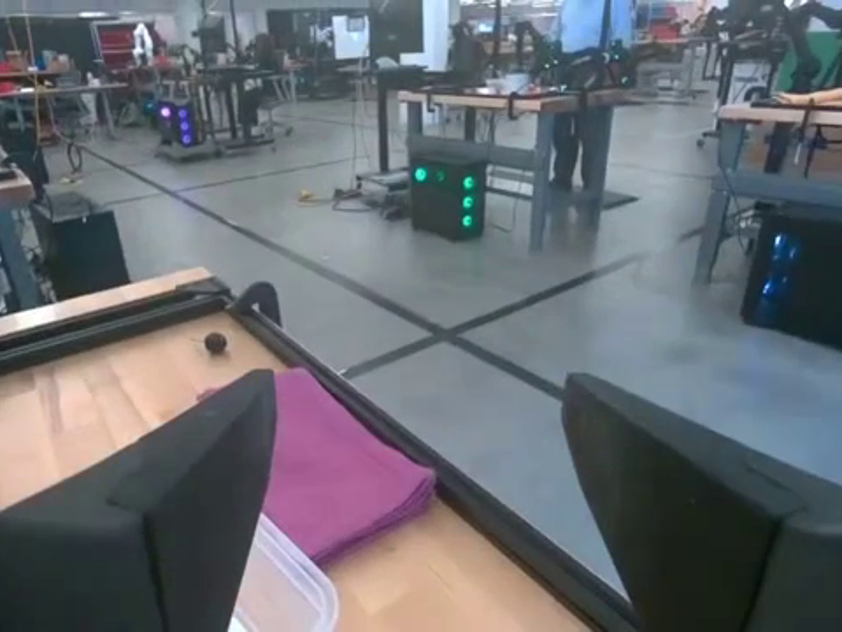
(1) Forward gap along the approach axis between gripper tips and the purple cloth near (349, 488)? In meters, please.
Solution: 0.265
(2) Determine the lateral and vertical displacement of the end effector required to align it with the purple cloth in the gripper's frame. In meters, please.
Solution: 0.026 to the left, 0.226 down
